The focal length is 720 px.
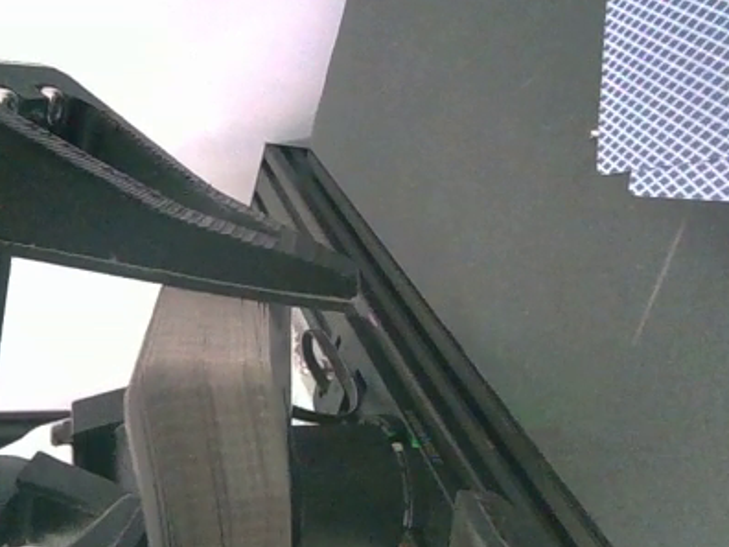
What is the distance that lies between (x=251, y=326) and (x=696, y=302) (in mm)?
164

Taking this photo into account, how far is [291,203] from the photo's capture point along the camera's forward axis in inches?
19.99

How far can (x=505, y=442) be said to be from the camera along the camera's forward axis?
0.293 m

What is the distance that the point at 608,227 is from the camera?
25.1cm

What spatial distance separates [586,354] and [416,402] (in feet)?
0.335

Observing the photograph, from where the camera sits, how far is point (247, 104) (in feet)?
1.796

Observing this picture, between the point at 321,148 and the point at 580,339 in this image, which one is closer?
the point at 580,339

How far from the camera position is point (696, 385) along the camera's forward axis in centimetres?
21.7

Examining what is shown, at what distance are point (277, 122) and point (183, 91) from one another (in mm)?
78

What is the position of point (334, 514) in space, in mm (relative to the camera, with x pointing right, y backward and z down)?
(-13, -306, 103)

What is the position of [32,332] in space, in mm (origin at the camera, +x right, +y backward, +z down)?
(-282, -587, 50)

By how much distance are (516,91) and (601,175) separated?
62 mm

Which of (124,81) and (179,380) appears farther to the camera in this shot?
(124,81)

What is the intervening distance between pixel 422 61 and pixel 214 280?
28.6 centimetres

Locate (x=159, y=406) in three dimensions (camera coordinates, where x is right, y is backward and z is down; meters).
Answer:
(-0.025, -0.084, 0.016)

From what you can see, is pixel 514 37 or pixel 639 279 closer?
pixel 639 279

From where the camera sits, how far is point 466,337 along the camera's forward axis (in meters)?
0.321

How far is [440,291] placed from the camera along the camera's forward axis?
1.118 feet

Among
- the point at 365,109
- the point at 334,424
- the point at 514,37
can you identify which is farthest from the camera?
the point at 365,109

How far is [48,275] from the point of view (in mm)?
559

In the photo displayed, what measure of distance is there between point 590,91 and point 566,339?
8.8 centimetres

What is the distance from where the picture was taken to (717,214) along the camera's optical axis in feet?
0.704

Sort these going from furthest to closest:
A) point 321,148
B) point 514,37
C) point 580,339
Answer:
point 321,148 → point 514,37 → point 580,339
